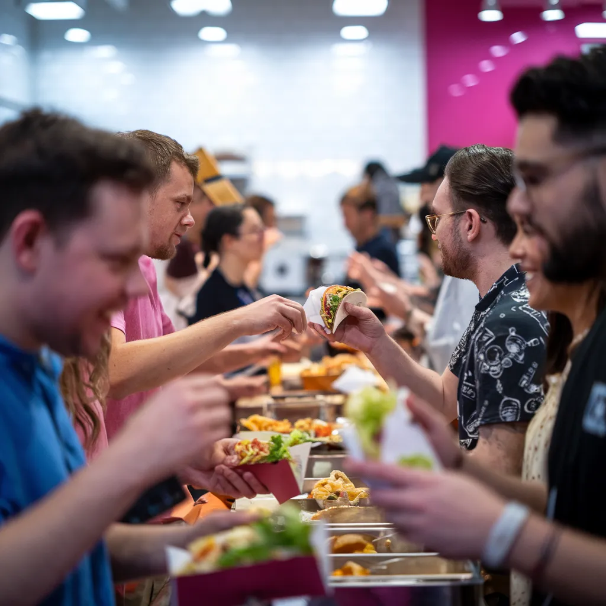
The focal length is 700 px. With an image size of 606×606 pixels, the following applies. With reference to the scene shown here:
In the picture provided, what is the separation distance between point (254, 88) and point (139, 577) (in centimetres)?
916

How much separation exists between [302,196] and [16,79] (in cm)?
422

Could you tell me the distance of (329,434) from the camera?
3047 millimetres

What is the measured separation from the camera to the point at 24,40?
9.69m

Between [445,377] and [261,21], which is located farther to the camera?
[261,21]

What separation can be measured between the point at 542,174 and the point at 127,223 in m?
0.71

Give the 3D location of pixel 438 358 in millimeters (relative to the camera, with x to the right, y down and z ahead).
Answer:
(789, 325, 4094)

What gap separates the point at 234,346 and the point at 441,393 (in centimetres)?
150

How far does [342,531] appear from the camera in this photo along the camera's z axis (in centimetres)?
175

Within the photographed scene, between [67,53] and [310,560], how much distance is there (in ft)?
33.6

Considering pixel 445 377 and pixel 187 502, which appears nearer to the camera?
pixel 187 502

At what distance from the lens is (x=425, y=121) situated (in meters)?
9.62

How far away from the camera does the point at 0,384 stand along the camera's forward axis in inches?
44.1

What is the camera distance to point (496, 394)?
175cm

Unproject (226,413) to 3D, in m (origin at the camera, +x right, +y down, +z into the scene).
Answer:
(-0.12, 0.17, 1.11)

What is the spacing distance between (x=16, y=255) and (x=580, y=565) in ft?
3.17

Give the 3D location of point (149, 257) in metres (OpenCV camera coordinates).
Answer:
(-0.58, -0.17, 2.66)

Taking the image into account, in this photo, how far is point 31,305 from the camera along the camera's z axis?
1.09m

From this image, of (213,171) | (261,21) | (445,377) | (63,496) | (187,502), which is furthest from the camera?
(261,21)

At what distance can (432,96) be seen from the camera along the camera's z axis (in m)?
9.55

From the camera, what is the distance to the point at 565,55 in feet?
4.20

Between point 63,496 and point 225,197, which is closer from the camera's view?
point 63,496

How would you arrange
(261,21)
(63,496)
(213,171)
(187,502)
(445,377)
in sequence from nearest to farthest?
(63,496)
(187,502)
(445,377)
(213,171)
(261,21)
